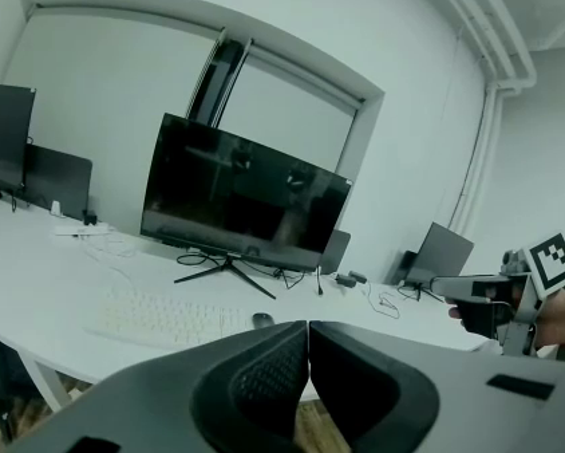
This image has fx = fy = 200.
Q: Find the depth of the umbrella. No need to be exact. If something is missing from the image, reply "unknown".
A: unknown
Q: Find the keyboard. Give the pixel, then the depth in cm. If something is missing from the image, reply "unknown".
A: x=166, y=315, 41 cm
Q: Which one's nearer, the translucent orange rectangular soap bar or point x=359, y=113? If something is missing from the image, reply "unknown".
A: unknown
